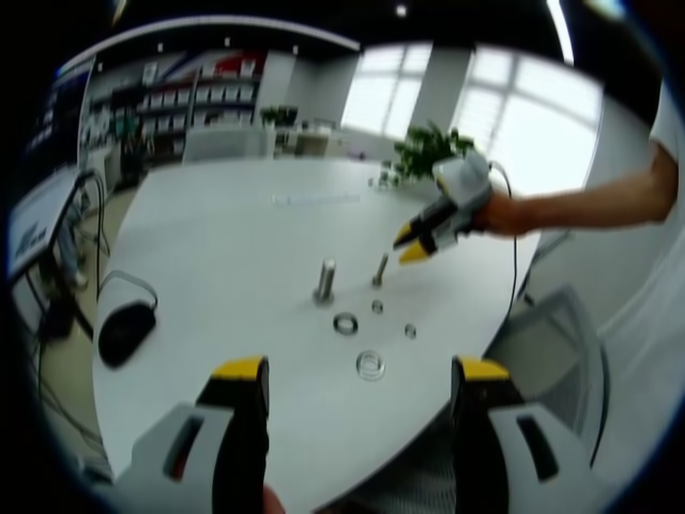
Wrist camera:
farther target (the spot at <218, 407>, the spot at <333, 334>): The spot at <333, 334>.
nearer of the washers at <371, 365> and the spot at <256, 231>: The washers at <371, 365>.
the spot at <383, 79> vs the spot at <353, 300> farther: The spot at <383, 79>.
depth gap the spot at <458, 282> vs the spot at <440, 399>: 9.5 inches.
